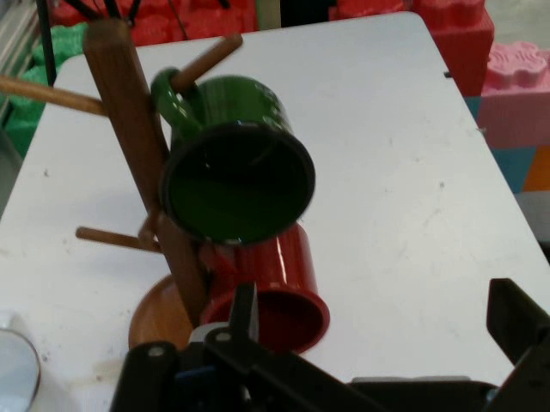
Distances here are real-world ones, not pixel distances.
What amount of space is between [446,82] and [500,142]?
1.703 ft

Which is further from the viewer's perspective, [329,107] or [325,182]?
[329,107]

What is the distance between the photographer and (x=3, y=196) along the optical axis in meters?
1.04

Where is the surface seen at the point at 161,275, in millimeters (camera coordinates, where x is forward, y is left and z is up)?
(549, 119, -73)

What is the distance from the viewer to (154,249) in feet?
1.25

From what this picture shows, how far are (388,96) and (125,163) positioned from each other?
0.36 metres

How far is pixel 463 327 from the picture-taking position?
472 mm

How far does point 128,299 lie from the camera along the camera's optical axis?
53.3 centimetres

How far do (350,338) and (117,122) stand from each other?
11.74 inches

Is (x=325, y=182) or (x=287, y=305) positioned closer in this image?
(x=287, y=305)

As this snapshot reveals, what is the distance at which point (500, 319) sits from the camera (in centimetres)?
16.5

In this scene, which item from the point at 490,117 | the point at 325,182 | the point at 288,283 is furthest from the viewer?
the point at 490,117

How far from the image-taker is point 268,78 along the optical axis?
0.77m

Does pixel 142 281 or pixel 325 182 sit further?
pixel 325 182

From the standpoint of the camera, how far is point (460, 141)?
63.9cm

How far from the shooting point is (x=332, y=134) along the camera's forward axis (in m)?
0.67

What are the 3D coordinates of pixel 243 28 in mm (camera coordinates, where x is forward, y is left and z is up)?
(1063, 65, 361)

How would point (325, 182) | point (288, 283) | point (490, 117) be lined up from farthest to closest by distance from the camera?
point (490, 117) → point (325, 182) → point (288, 283)

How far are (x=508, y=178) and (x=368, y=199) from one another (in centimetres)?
80.3

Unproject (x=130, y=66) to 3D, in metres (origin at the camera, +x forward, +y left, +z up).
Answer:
(0.264, 0.073, 0.071)

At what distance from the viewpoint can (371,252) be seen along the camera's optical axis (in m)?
0.54

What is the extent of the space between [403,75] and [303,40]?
0.596 feet

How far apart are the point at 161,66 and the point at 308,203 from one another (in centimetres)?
59.2
